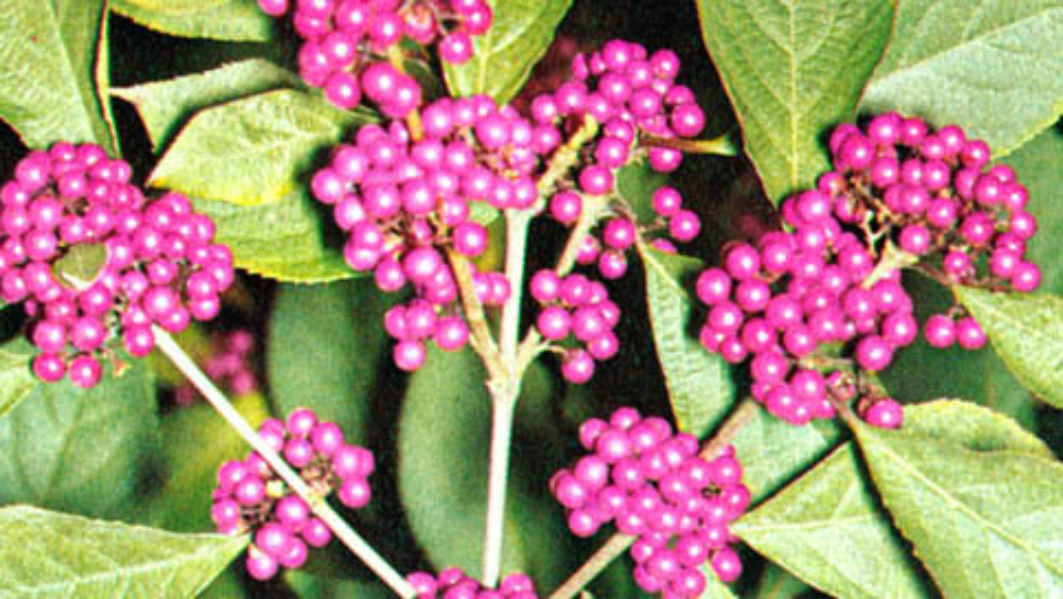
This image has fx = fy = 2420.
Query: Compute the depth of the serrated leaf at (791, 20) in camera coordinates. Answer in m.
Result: 0.324 m.
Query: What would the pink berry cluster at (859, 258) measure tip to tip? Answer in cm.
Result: 4.6 cm.
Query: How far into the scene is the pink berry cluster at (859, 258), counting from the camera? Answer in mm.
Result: 322 mm.
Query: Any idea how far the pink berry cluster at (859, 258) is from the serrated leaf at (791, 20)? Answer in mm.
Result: 33 mm.
